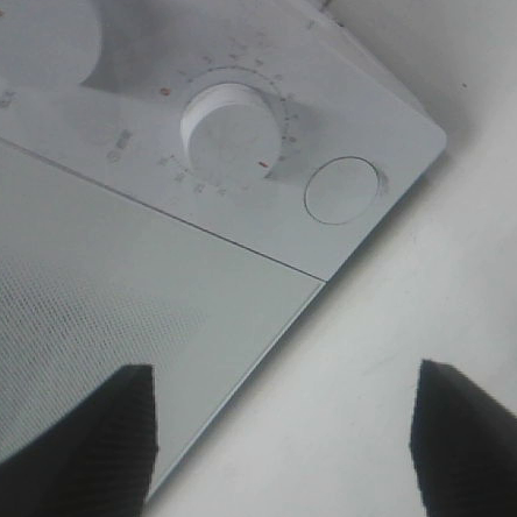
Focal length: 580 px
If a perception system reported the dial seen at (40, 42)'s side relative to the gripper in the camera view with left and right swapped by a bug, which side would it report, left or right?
right
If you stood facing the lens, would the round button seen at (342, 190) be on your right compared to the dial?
no
